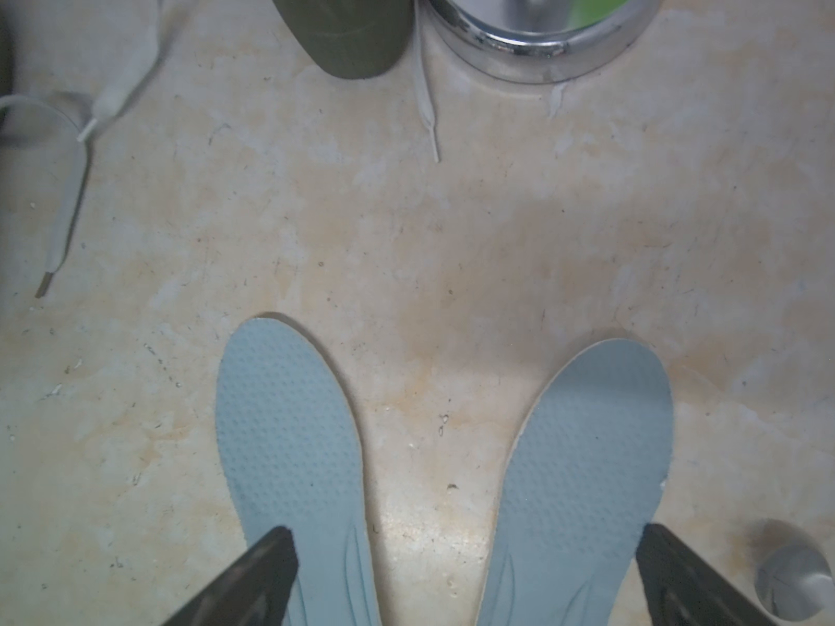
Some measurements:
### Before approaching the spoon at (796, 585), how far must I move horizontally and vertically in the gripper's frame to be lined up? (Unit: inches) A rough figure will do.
Aligning the claw with the spoon at (796, 585) in the gripper's own frame takes 6 inches right and 4 inches down.

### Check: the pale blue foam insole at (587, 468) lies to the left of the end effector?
no

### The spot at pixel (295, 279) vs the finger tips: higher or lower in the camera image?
The spot at pixel (295, 279) is higher in the camera image.

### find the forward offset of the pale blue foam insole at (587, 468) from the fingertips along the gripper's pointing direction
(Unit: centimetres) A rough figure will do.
The axial distance from the jaws to the pale blue foam insole at (587, 468) is 8 centimetres.

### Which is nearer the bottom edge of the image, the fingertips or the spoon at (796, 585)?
The spoon at (796, 585) is nearer the bottom of the image than the fingertips.

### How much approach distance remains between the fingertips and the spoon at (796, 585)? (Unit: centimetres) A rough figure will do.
The approach depth from the fingertips to the spoon at (796, 585) is about 4 centimetres.

